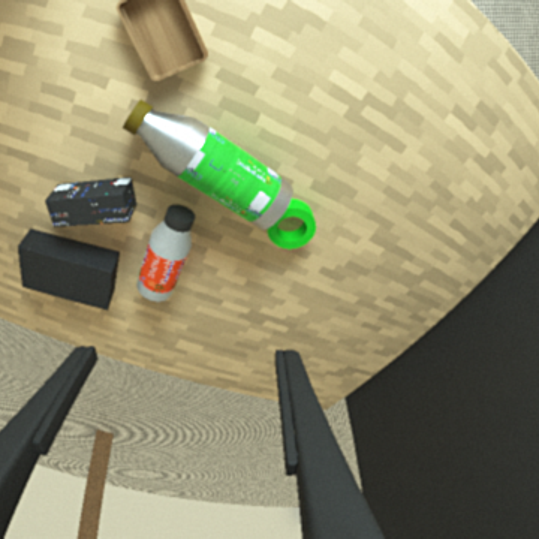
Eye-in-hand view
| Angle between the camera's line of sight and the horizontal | 49° |
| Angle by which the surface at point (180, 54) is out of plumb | 89° |
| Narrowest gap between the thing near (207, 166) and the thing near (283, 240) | 1 centimetre |
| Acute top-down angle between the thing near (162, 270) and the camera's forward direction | 31° |
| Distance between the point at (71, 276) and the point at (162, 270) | 12 centimetres |
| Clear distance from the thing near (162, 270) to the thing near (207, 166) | 3 centimetres |
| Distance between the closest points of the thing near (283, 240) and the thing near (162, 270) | 7 centimetres |
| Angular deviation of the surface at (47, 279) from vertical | 90° |
